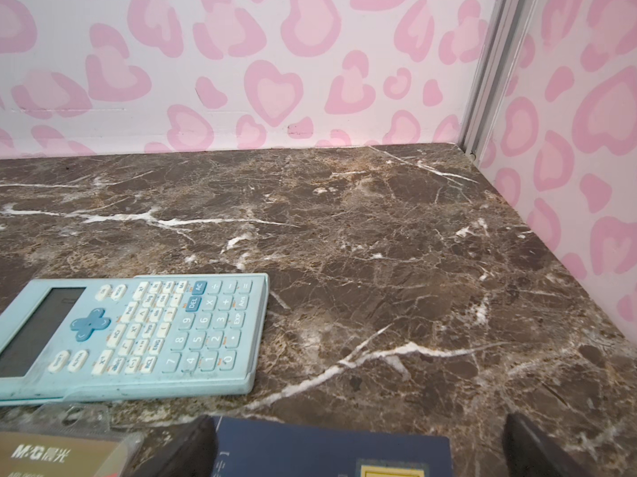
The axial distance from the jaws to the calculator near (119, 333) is 3.2 inches.
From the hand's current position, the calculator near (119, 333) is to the left.
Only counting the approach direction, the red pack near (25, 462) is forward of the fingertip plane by 0.9 inches.
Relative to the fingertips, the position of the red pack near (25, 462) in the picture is lower.
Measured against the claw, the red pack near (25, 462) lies left.
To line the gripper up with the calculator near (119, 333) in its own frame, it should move 6.0 inches to the left and 1.8 inches down.
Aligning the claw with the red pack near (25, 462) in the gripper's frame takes 6.5 inches to the left and 2.7 inches down.
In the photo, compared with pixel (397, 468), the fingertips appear higher.
